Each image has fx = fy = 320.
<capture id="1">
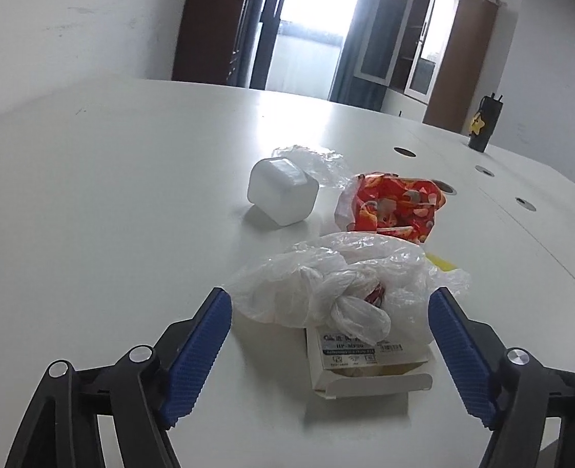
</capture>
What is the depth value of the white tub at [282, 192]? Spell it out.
Thirty-four centimetres
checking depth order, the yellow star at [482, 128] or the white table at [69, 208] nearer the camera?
The white table
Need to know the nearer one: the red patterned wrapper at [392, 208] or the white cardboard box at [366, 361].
The white cardboard box
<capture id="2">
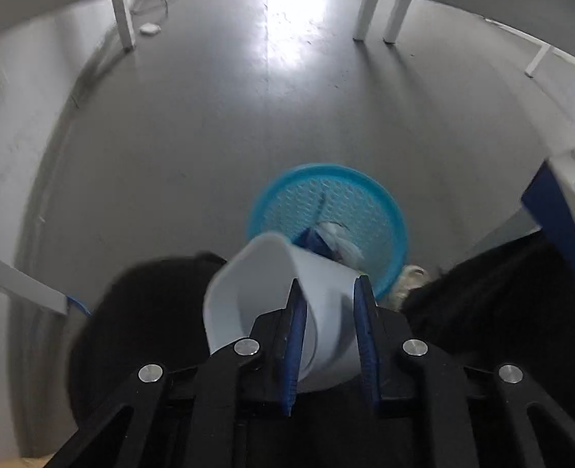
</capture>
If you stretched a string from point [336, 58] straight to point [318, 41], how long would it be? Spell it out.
Thirteen centimetres
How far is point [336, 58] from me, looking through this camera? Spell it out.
One hundred four centimetres
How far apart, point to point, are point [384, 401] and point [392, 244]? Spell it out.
Forty-seven centimetres
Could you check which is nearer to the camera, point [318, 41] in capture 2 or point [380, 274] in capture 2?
Point [380, 274] in capture 2
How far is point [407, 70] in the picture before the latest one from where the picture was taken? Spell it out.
Two hundred forty-six centimetres
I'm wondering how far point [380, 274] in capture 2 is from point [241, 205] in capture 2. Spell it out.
Thirty-nine centimetres
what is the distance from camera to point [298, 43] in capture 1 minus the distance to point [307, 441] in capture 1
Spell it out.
Two hundred seventy-seven centimetres
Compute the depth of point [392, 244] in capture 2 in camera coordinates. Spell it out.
Fifty-one centimetres
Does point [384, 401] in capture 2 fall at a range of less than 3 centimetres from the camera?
No
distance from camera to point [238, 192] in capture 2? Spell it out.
Seventy-eight centimetres
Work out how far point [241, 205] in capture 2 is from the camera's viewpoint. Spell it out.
Seventy-six centimetres
